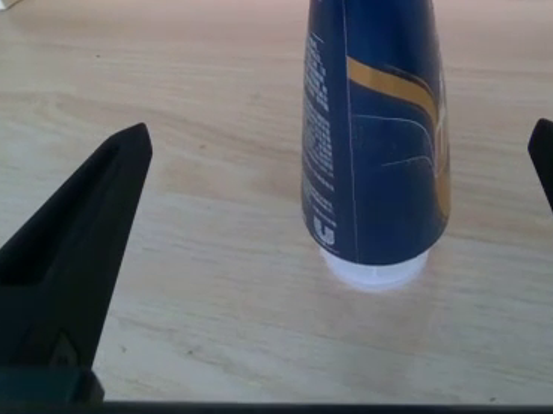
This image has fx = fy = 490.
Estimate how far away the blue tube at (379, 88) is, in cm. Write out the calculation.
True size ≈ 3.8 cm
Edges: (305, 88), (443, 88)
Size in pixels = 443 − 305 = 138 px
Depth = focal length × true size / size in pixels = 490 × 3.8 / 138 = 13.5 cm
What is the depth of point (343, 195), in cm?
15.0
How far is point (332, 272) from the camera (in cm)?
20.9
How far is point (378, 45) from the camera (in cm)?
11.9
